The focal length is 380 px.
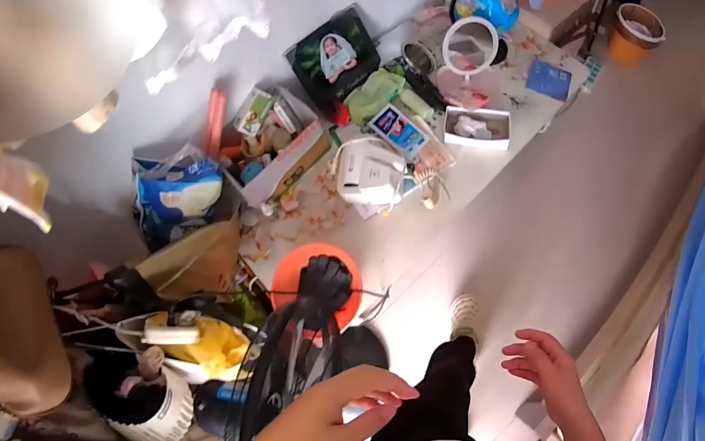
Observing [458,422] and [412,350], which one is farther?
[412,350]

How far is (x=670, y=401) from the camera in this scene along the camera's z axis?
383 mm

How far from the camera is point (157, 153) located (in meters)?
0.78

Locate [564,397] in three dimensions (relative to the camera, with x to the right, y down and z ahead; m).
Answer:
(0.231, 0.201, 0.342)

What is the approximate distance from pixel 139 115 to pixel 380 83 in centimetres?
65.9

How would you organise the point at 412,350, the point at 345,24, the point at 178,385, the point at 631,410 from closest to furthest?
1. the point at 631,410
2. the point at 178,385
3. the point at 345,24
4. the point at 412,350

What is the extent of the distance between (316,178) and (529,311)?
83.7 cm

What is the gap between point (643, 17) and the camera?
114.9 cm

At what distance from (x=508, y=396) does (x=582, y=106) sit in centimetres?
124.4

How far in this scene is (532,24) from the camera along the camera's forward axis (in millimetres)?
1105

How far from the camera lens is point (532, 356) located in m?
0.39

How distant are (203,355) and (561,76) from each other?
1.22m

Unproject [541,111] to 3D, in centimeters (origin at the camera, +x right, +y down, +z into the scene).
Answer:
(54.9, -33.0, 98.7)

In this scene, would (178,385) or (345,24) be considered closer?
(178,385)

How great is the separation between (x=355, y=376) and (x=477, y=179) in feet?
2.58

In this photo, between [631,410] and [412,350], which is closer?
[631,410]

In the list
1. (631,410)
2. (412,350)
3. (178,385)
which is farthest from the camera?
(412,350)

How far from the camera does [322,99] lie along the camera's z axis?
1.05 metres

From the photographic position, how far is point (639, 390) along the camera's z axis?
521mm

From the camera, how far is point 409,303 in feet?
3.87

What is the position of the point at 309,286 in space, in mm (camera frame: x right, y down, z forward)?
(-108, 162, 922)

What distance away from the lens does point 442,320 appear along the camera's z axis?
1135mm

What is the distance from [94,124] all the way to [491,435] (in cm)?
129.4
